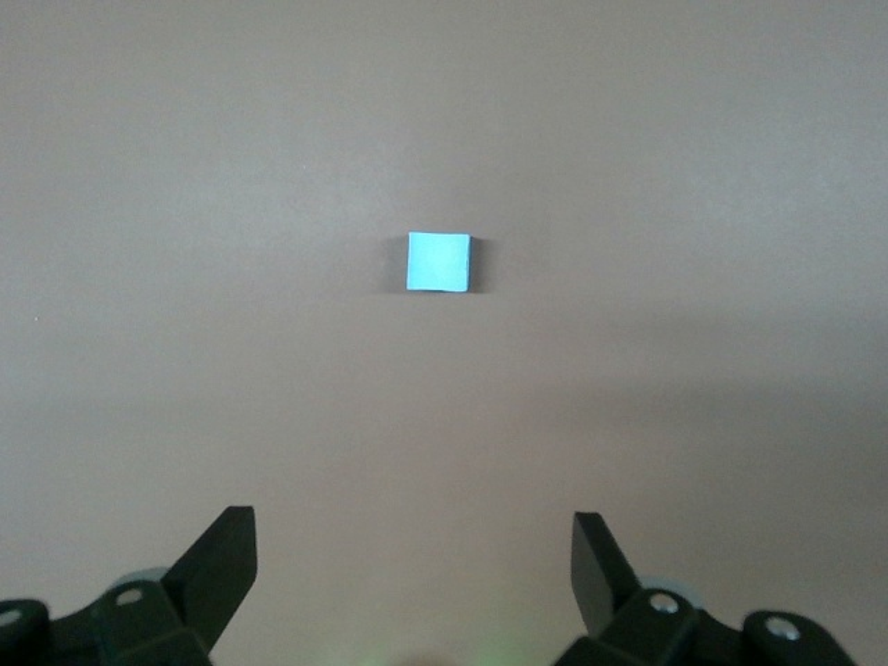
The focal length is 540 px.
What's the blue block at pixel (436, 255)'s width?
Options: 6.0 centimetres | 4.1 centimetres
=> 6.0 centimetres
